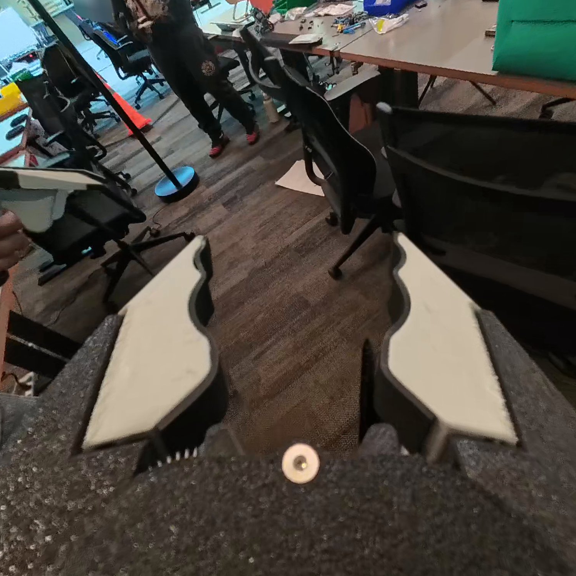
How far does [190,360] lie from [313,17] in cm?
259.4

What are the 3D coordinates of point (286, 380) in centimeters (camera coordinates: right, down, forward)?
(-0.2, 39.1, 136.5)

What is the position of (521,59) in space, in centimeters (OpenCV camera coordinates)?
(68.9, -67.3, 83.0)

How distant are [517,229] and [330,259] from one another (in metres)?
1.137

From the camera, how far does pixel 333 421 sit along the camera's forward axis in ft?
3.974

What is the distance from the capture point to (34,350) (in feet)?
4.962

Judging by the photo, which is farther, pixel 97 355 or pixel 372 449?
pixel 97 355

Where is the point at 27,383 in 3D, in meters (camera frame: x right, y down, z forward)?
(-1.448, 0.522, 1.862)

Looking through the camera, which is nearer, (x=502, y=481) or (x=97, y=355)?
(x=502, y=481)

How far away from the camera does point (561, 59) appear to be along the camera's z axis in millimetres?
753

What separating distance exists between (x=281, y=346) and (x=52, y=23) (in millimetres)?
2197

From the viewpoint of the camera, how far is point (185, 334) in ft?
0.274

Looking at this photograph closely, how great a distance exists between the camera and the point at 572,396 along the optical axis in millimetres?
980

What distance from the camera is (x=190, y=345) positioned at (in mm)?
81

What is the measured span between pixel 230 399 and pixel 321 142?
111.1 centimetres

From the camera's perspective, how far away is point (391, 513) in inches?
1.88

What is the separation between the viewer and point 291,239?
1.833 meters

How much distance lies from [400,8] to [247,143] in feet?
5.077

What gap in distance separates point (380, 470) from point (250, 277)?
1741mm

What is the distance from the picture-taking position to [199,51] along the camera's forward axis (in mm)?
2186

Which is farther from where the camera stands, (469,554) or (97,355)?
(97,355)
